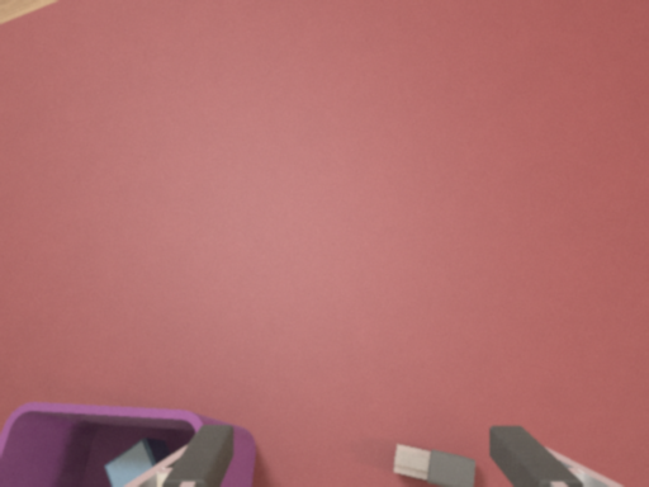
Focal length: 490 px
How far from the camera would you say the plug at (x=435, y=467) is? Answer in a sentence.
The distance from the camera to the plug at (x=435, y=467) is 21.1cm.
I want to know how far the surface at (x=198, y=302) is from the camera. Answer in a sentence.
In camera coordinates, the surface at (x=198, y=302) has a depth of 28.5cm.
Is the surface at (x=616, y=47) at a shallower depth than the cube at (x=137, y=461)?
no
Which is nearer in depth, the surface at (x=543, y=251) or the surface at (x=448, y=39)? Answer in a sentence.
Of the surface at (x=543, y=251) and the surface at (x=448, y=39), nearest the camera position is the surface at (x=543, y=251).
Work out how far the surface at (x=486, y=84) is from the camera's viewpoint. Answer in a sentence.
From the lens, the surface at (x=486, y=84) is about 31.2cm away.
Please report the distance between the lens and the surface at (x=66, y=272). Answer in a sentence.
The surface at (x=66, y=272) has a depth from the camera of 31.5cm.
Does the surface at (x=95, y=362) sit beyond the 63cm mark from the camera?
no
